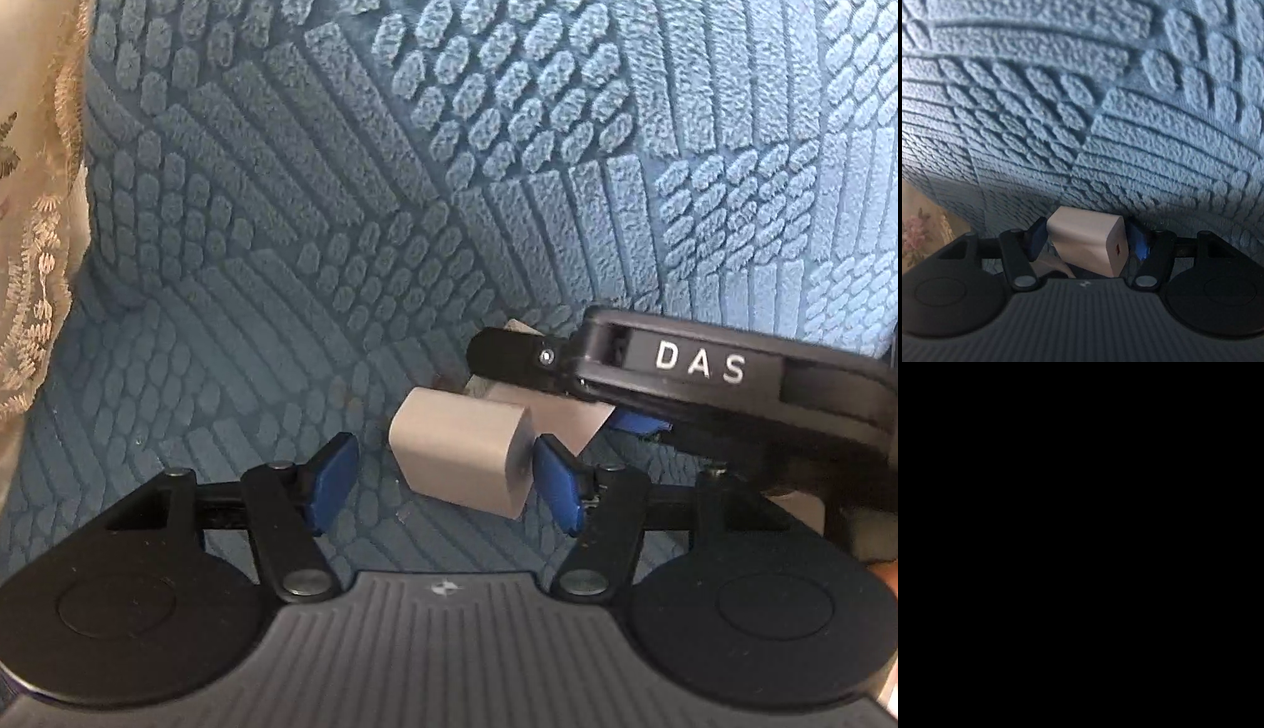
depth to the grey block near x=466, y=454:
0.15 m
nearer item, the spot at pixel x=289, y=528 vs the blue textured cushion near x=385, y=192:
The spot at pixel x=289, y=528
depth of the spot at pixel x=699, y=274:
0.16 m
